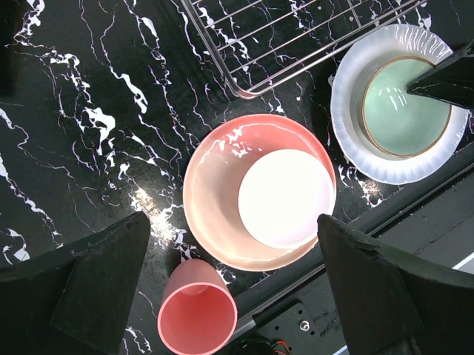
### In the camera's view, shifting the gripper which way, right or left, would widen the sideways gap to the pink tumbler?
A. left
B. right
B

### If the gripper moved right, as seen from its wrist camera, would that carry it toward the pink tumbler?
A. no
B. yes
A

